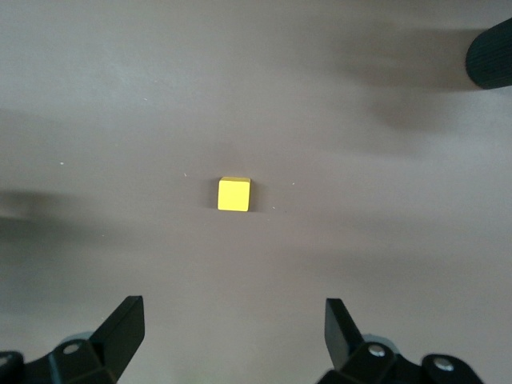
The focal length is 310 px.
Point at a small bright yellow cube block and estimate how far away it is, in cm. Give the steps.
Location: (234, 188)
Edge pixels: (233, 210), (234, 178)
Size in pixels = √((234 - 233)² + (210 - 178)²) = 32 px
Actual size ≈ 5.4 cm
Distance from the camera = focal length · actual size / size in pixels = 310 · 5.4 / 32 = 52.3 cm
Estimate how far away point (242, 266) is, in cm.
58.0
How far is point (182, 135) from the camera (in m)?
0.537
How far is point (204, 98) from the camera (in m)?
0.525
